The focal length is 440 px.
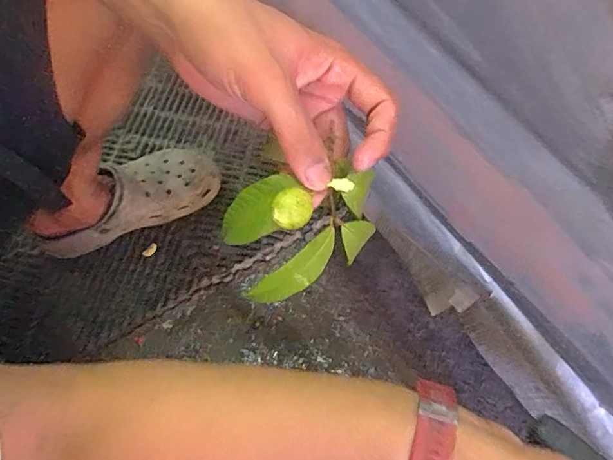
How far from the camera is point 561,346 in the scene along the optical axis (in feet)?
1.18

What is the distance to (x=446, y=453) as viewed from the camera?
0.24 meters

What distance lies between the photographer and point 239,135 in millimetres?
759

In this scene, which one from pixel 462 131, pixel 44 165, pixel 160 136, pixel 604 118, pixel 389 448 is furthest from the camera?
pixel 160 136

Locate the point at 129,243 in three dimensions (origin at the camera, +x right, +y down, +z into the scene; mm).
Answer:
(-271, 20, 667)

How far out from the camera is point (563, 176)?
26.8 cm

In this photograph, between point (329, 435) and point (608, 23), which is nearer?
point (608, 23)

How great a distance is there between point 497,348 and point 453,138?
0.830 ft

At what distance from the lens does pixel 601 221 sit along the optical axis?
0.862 feet

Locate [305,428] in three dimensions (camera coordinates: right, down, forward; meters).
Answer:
(-0.001, 0.114, 0.252)

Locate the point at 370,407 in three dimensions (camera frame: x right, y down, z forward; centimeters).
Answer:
(3.8, 10.5, 25.8)

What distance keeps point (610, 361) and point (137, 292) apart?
1.874ft

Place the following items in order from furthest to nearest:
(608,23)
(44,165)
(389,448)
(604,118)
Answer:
(44,165) → (389,448) → (604,118) → (608,23)

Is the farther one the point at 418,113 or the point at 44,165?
the point at 44,165

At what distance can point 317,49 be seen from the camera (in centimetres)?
25.3

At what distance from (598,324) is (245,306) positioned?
46.7 centimetres

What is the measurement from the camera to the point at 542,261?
0.32 meters

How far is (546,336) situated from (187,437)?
0.986 ft

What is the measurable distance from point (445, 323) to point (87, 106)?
0.56 metres

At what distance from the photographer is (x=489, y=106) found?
0.29 m

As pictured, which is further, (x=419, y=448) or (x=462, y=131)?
(x=462, y=131)

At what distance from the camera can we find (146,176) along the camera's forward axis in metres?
0.68

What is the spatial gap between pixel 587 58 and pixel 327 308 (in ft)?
1.67
